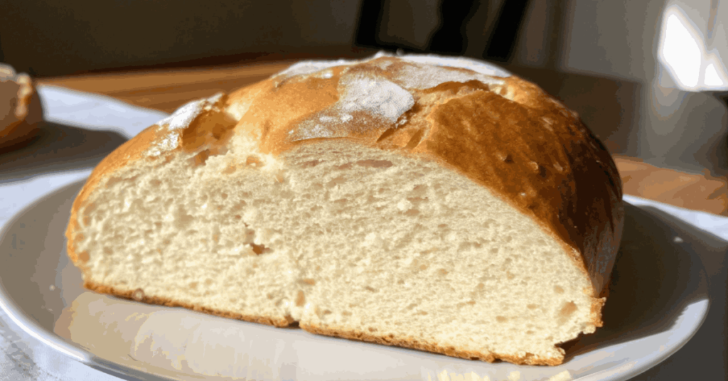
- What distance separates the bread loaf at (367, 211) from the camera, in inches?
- about 10.1 in
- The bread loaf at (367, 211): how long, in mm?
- about 190 mm
